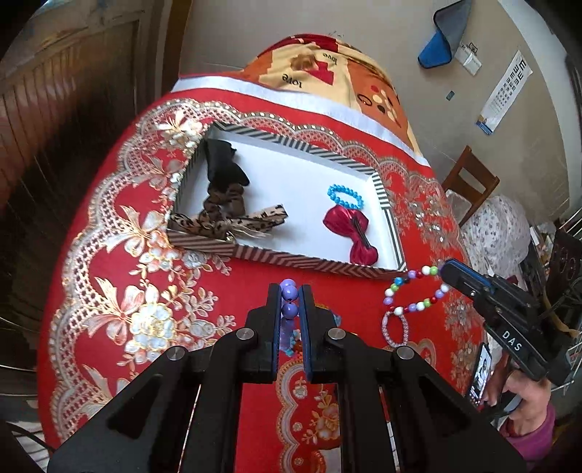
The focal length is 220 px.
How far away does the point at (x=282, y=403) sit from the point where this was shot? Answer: Close to 0.194 meters.
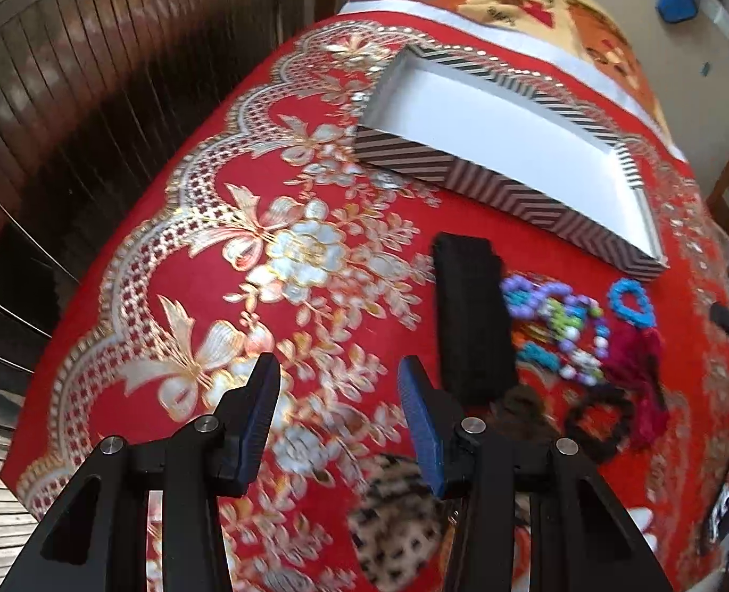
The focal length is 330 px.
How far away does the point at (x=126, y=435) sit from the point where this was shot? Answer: Close to 0.147 meters.
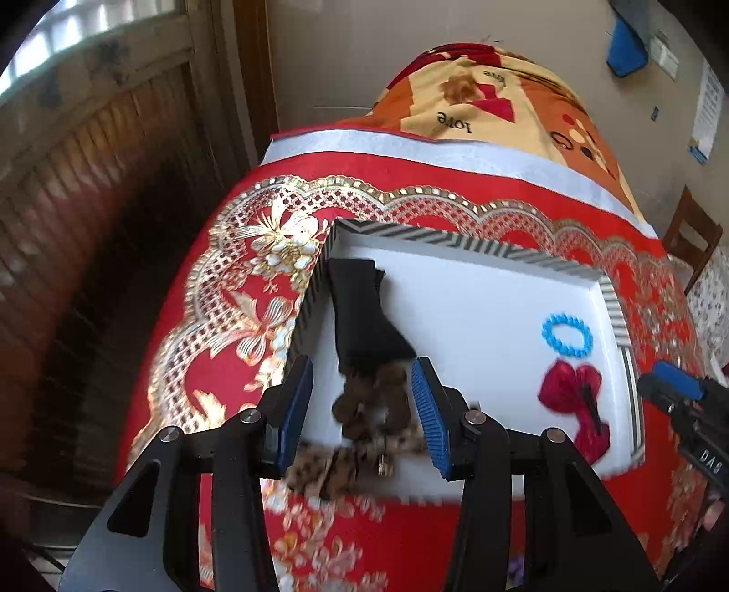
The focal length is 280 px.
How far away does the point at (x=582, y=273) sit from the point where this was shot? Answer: Close to 0.253 meters.
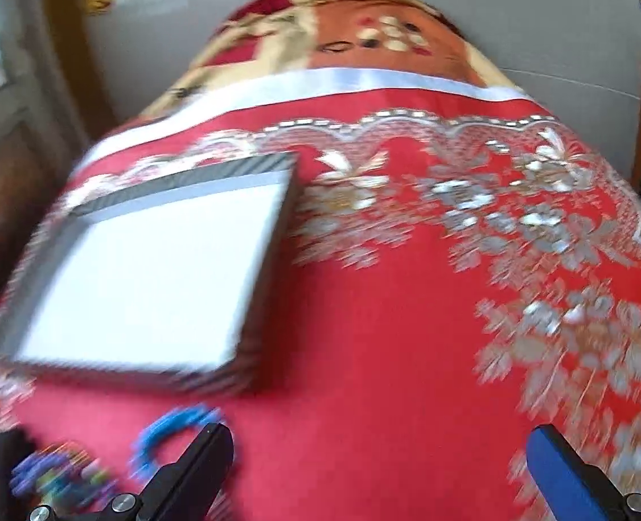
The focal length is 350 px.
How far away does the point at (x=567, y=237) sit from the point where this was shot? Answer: Close to 0.243 meters.
